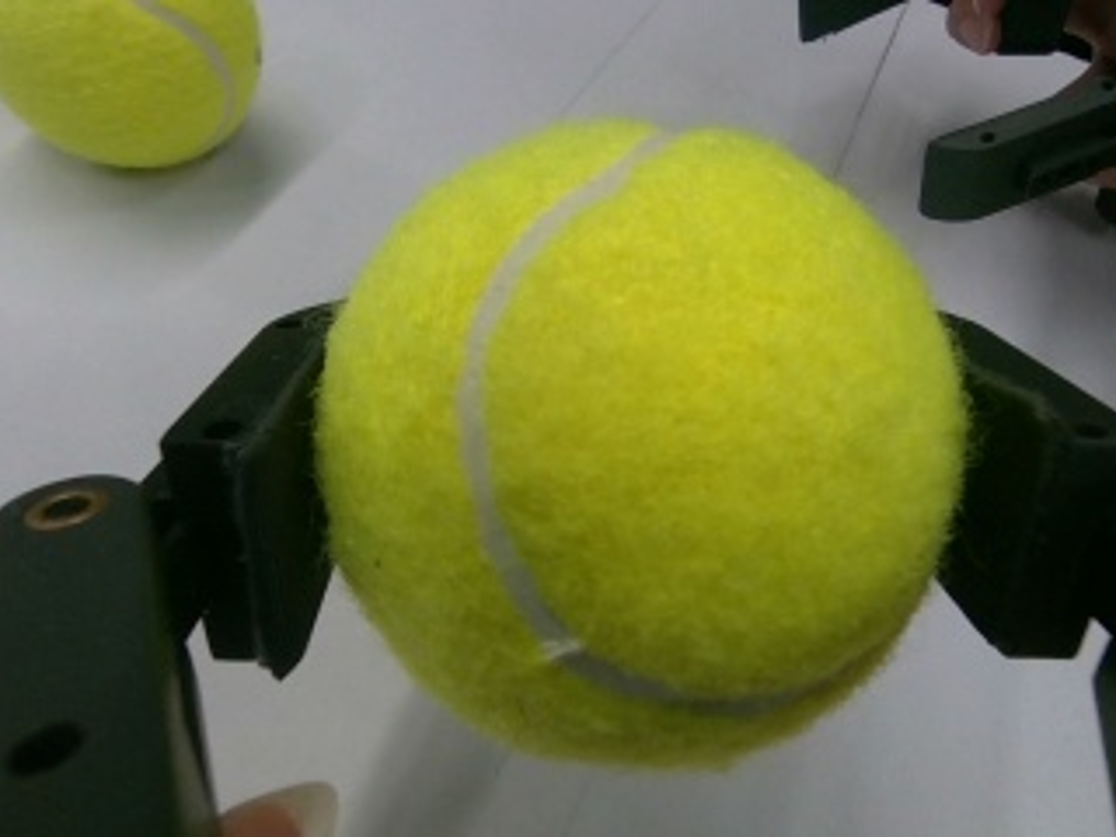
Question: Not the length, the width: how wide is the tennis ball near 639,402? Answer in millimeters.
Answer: About 66mm.

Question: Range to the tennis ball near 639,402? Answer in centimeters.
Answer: About 6.5cm.

